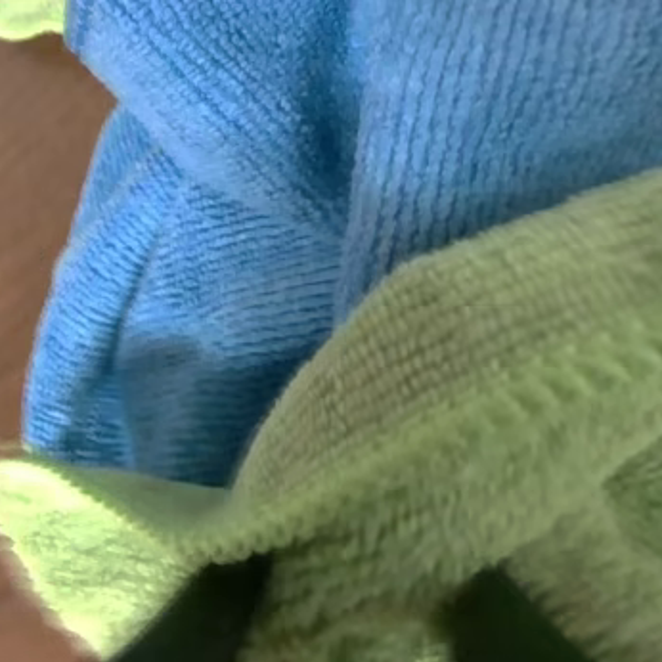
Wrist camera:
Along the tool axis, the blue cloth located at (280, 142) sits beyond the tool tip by 4.2 cm.
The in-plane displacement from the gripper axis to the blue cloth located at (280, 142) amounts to 1.1 cm to the left and 5.8 cm up.
